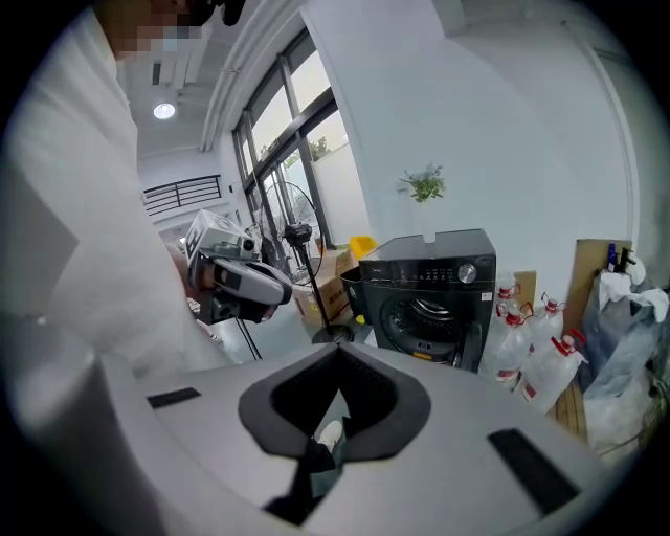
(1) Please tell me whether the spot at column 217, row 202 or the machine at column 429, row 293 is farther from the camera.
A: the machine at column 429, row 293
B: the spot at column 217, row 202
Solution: B
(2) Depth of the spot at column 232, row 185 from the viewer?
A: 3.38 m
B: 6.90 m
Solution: A
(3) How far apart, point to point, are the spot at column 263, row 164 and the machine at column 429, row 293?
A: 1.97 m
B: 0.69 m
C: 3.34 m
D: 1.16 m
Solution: C
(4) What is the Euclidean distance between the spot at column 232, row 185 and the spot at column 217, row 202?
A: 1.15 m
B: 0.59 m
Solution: B
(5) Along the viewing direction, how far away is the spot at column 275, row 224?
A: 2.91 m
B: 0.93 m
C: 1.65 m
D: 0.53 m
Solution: A
